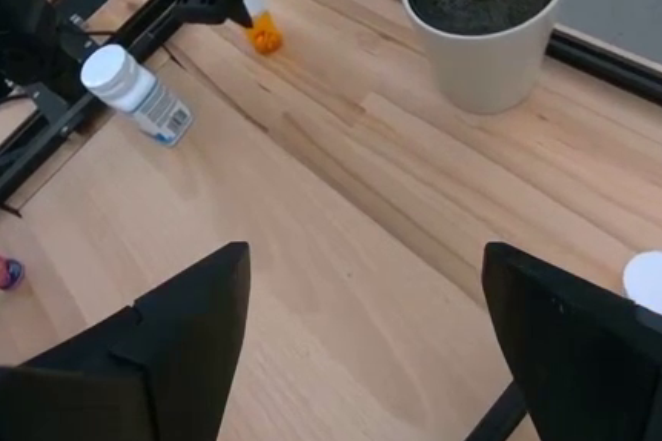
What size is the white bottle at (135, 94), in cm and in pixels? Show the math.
Real span ≈ 9.0 cm
Edges: (89, 56), (181, 132)
Span in the image = sqrt((181 - 89)^2 + (132 - 56)^2) = 119 px
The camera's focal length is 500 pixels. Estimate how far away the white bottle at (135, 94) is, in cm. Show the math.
Distance = focal length * real span / span in the image = 500 * 9.0 / 119 = 37.8 cm
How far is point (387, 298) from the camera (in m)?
0.305
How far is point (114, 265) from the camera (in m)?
0.386
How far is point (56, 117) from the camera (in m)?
0.688
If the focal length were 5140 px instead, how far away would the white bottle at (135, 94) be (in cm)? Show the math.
Distance = focal length * real span / span in the image = 5140 * 9.0 / 119 = 388.7 cm
